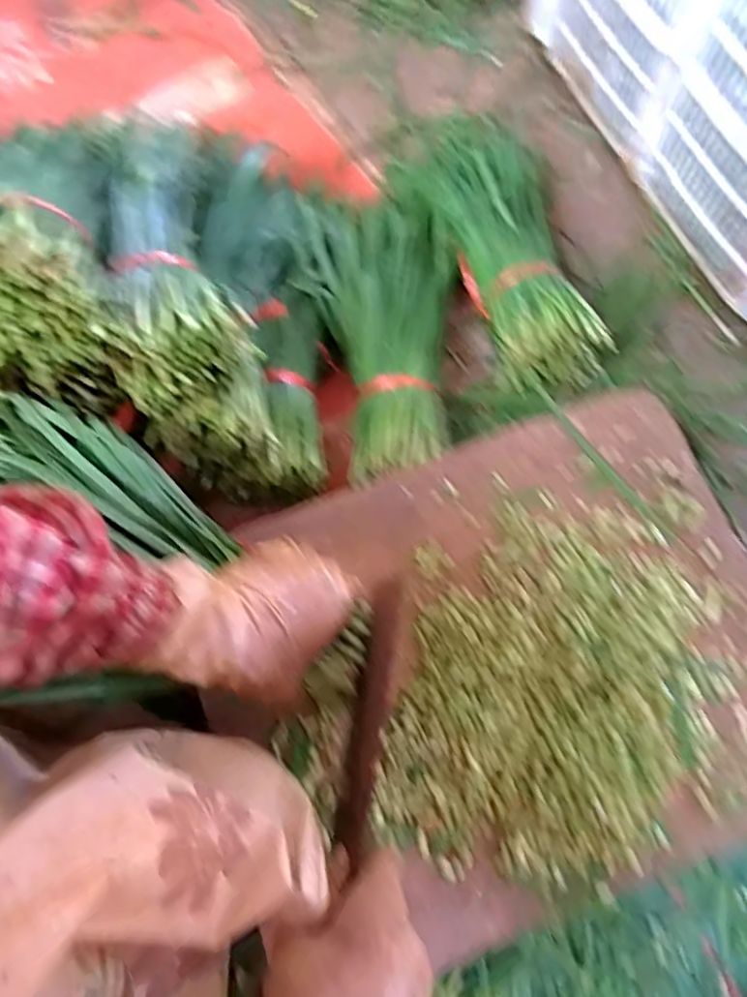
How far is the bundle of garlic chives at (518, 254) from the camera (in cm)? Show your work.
Opposite edges: (437, 124), (586, 386)
Real span: about 33.2 cm
Span in pixels = sqrt((586 - 437)^2 + (386 - 124)^2) = 301 px
Focal length: about 600 px
Depth = focal length * real span / span in pixels = 600 * 33.2 / 301 = 66.2 cm
